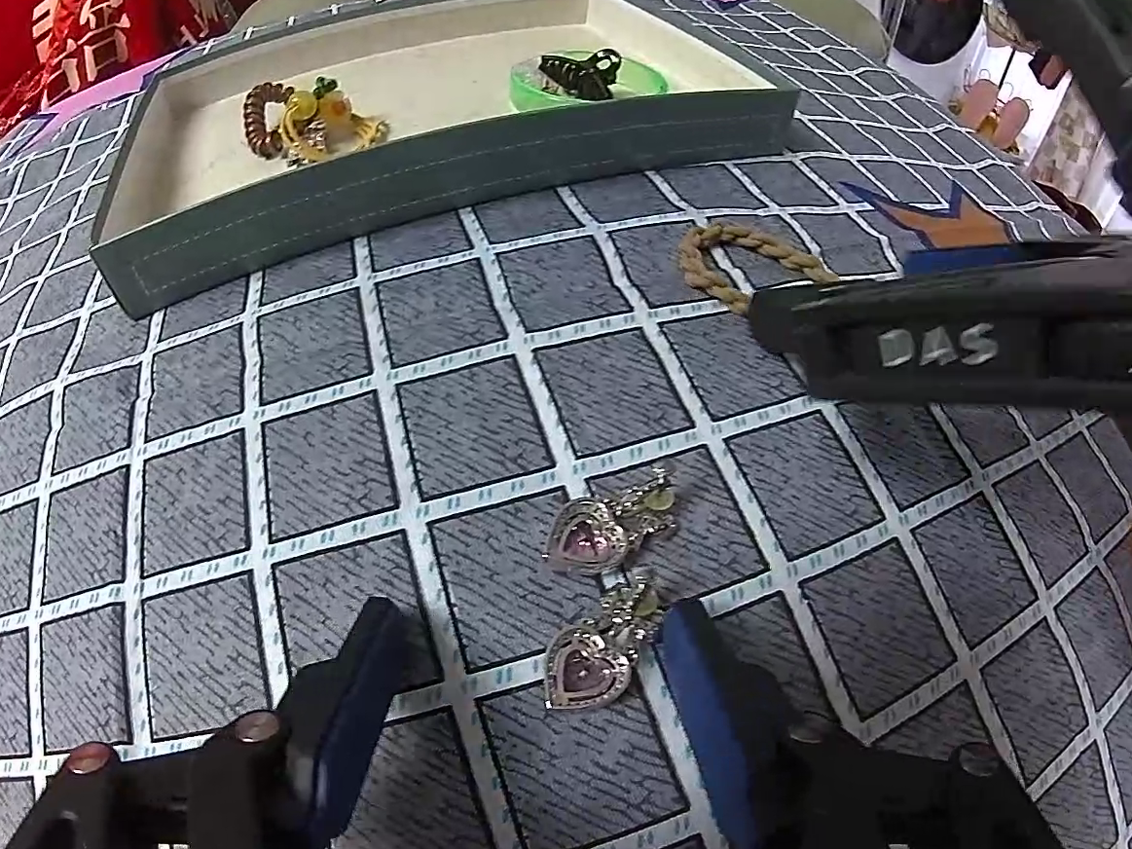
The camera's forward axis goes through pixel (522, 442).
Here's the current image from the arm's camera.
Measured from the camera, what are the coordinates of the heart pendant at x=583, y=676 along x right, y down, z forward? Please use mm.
10, 44, 115
